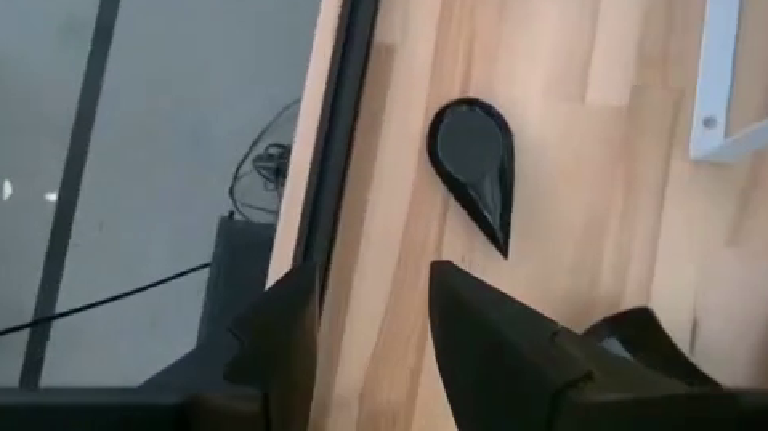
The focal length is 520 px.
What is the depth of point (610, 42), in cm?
29.6
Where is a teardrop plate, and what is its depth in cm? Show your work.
Location: (476, 161)
Edge pixels: (440, 177), (513, 177)
Size in the image = 513 - 440 = 73 px
Real size ~ 4.1 cm
Depth = focal length * real size / size in the image = 520 * 4.1 / 73 = 29.2 cm
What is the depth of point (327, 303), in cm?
32.7
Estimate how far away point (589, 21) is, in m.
0.301
